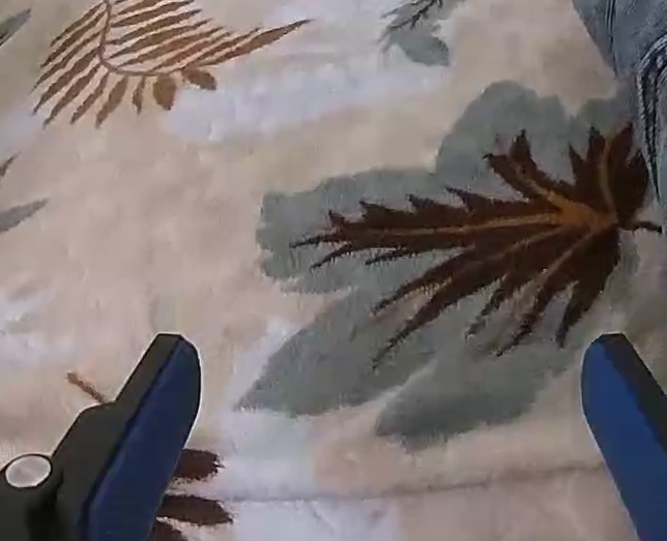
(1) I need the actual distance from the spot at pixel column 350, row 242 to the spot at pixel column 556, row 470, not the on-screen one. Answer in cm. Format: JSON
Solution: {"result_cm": 9.6}
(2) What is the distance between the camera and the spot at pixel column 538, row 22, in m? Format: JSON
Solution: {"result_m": 0.241}
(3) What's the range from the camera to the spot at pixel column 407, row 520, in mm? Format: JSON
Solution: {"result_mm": 147}
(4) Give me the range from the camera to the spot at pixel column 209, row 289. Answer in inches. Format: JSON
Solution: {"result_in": 8.0}
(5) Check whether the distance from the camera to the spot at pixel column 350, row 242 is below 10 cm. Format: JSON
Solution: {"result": false}
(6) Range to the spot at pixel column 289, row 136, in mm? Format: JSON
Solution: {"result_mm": 238}
